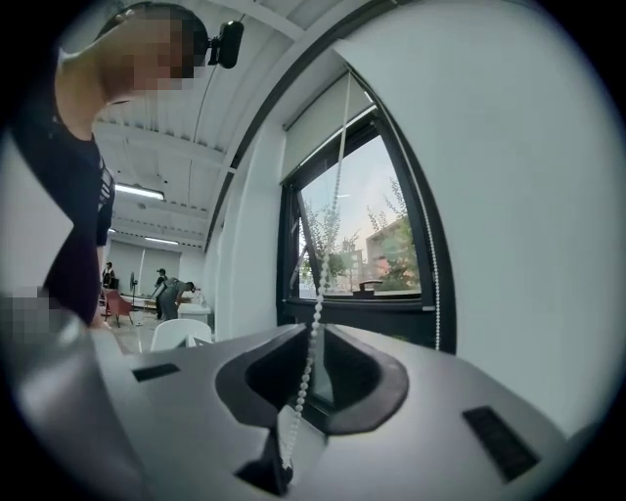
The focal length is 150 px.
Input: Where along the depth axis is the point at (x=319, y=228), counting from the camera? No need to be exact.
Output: around 89 centimetres
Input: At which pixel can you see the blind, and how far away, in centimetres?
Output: (x=327, y=123), 70 centimetres
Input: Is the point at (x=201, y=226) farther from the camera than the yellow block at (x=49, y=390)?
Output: This image doesn't seem to have a yellow block in it.
